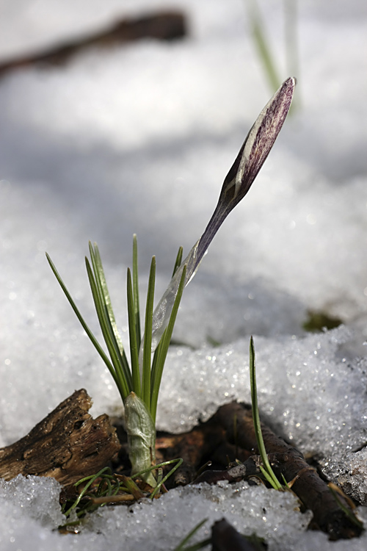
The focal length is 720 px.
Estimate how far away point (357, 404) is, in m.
0.211
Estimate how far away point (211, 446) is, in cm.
21.7
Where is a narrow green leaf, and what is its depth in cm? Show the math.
Pixel: (165, 347)
Edge pixels: (153, 419), (184, 267)
Apparent size = sqrt((184 - 153)**2 + (419 - 267)**2) = 155 px
Real size ~ 4.1 cm
Depth = focal length * real size / apparent size = 720 * 4.1 / 155 = 19.0 cm
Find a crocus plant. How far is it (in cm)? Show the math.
Pixel: (167, 307)
Edge pixels: (132, 472), (291, 78)
Apparent size = sqrt((291 - 132)**2 + (472 - 78)**2) = 425 px
Real size ~ 11.1 cm
Depth = focal length * real size / apparent size = 720 * 11.1 / 425 = 18.8 cm
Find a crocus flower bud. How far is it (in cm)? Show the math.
Pixel: (231, 194)
Edge pixels: (152, 350), (295, 79)
Apparent size = sqrt((295 - 152)**2 + (350 - 79)**2) = 306 px
Real size ~ 7.3 cm
Depth = focal length * real size / apparent size = 720 * 7.3 / 306 = 17.2 cm
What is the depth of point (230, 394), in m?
0.226
